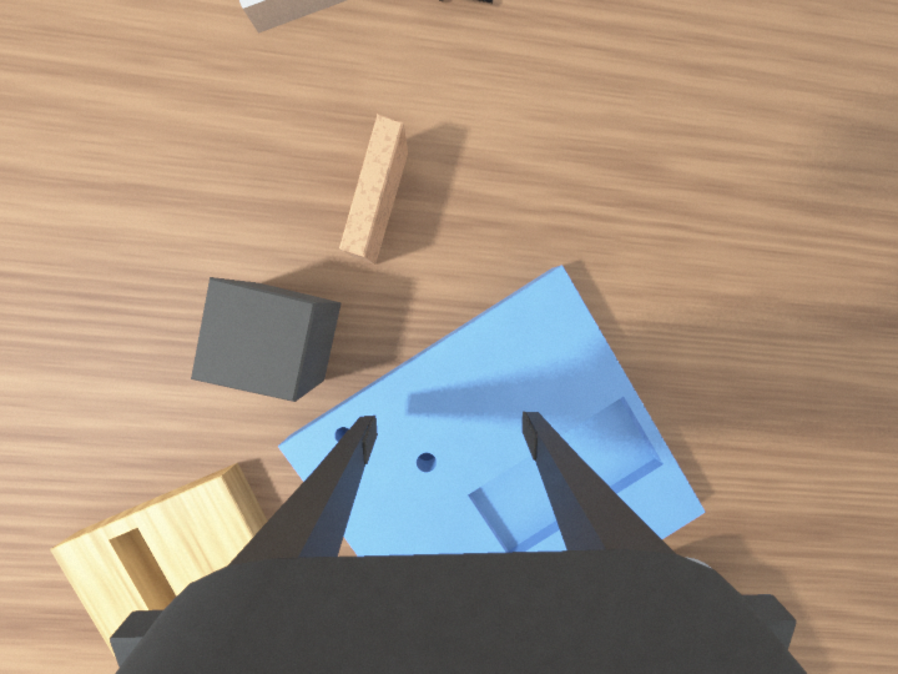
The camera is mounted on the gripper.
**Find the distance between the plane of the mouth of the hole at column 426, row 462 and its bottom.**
13 mm.

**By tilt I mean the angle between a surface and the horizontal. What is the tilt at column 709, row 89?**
0°.

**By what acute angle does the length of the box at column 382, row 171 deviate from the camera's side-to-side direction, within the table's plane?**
73°.

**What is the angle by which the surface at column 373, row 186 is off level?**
0°.

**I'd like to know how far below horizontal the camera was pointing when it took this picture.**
84°.

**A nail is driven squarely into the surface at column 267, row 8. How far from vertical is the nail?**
90°.

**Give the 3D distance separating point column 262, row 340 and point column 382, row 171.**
83 mm.

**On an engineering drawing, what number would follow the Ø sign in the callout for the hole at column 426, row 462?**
10 mm.

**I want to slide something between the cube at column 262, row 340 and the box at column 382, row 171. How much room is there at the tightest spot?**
23 mm.

